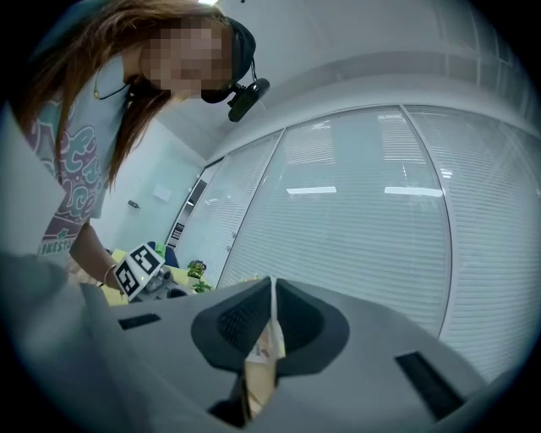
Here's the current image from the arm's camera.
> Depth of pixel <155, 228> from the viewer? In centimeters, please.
175.5 cm.
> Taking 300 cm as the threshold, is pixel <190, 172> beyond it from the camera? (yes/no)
No.
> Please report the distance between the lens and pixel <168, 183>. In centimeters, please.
191.7 cm.
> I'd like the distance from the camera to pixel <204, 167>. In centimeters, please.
242.5 cm.
